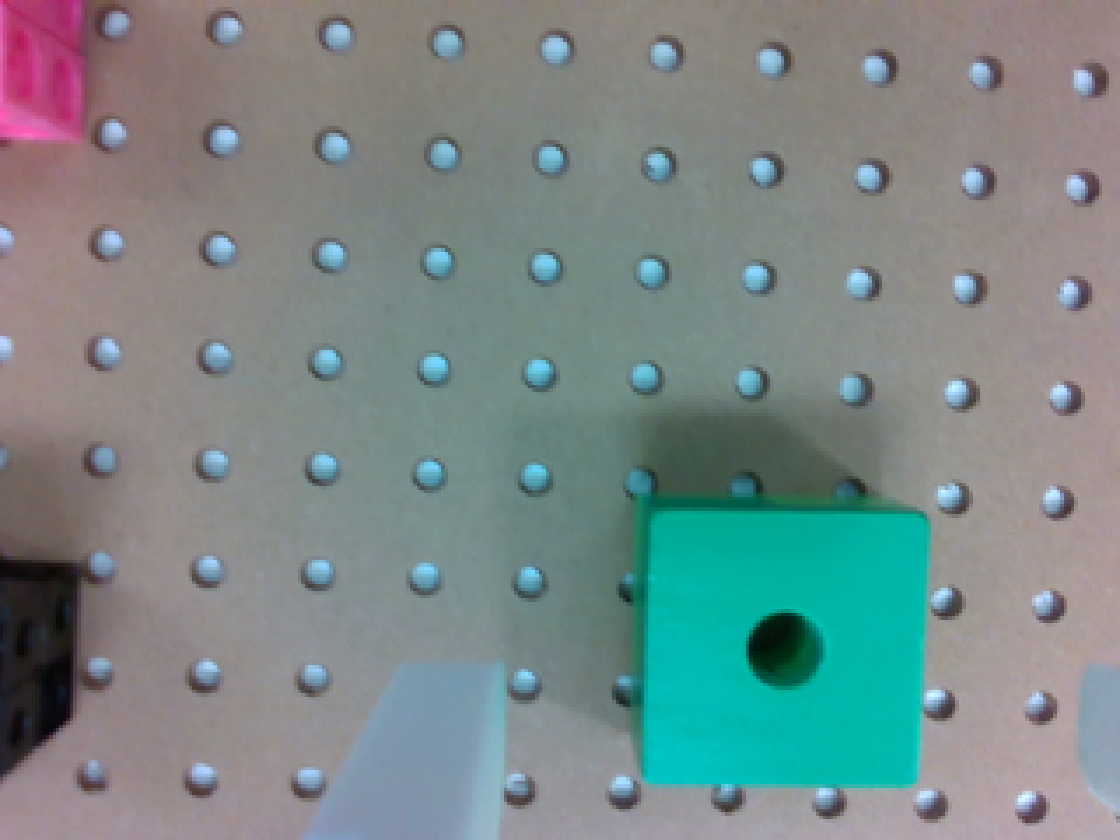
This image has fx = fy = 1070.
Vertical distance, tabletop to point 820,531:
3 cm.
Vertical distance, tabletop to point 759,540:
3 cm.
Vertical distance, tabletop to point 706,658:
3 cm.
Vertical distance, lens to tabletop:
26 cm.
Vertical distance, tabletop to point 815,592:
3 cm.
